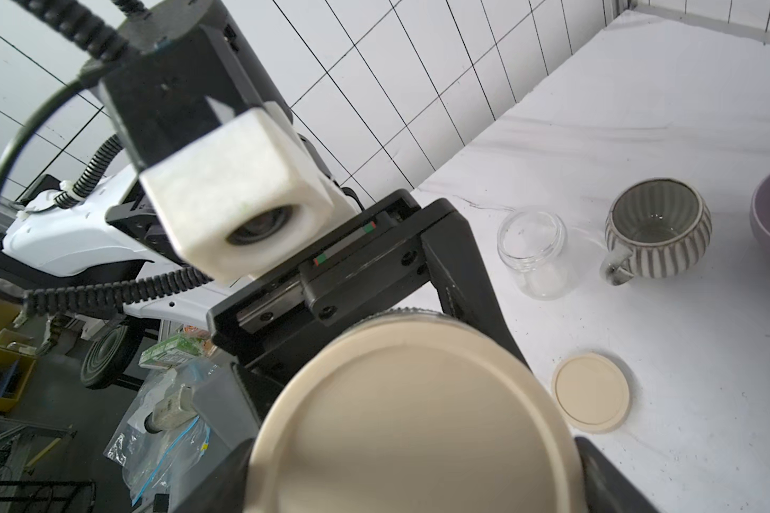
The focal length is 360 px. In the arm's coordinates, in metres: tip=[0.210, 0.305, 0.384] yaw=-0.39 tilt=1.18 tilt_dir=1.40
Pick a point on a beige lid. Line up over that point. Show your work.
Beige lid: pixel (414, 471)
Going straight down, the gripper lands at: (414, 461)
Error right in the picture ≈ 0.005 m
Error up in the picture ≈ -0.004 m
Picture right, in the arm's axes = (cos(yaw), sin(yaw)) = (cos(-0.39), sin(-0.39)) = (0.925, -0.380)
Picture up, in the arm's axes = (-sin(yaw), cos(yaw)) = (0.380, 0.925)
Move = error right × picture right + error up × picture up = 0.005 × (0.925, -0.380) + (-0.004) × (0.380, 0.925) = (0.003, -0.006) m
Target = tip + move = (0.210, 0.305) + (0.003, -0.006) = (0.213, 0.299) m
Distance to move = √(0.003² + (-0.006)²) = 0.007 m
Lined up before moving (within 0.02 m)? 0.007 < 0.02, so yes
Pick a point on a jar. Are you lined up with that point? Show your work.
Jar: pixel (531, 233)
Going straight down, the gripper lands at: (414, 461)
Error right in the picture ≈ 0.024 m
Error up in the picture ≈ 0.282 m
Picture right, in the arm's axes = (cos(yaw), sin(yaw)) = (cos(-0.39), sin(-0.39)) = (0.925, -0.380)
Picture up, in the arm's axes = (-sin(yaw), cos(yaw)) = (0.380, 0.925)
Move = error right × picture right + error up × picture up = 0.024 × (0.925, -0.380) + 0.282 × (0.380, 0.925) = (0.129, 0.252) m
Target = tip + move = (0.210, 0.305) + (0.129, 0.252) = (0.339, 0.557) m
Distance to move = √(0.129² + 0.252²) = 0.283 m
Lined up (within 0.02 m)? 0.283 ≥ 0.02, so no
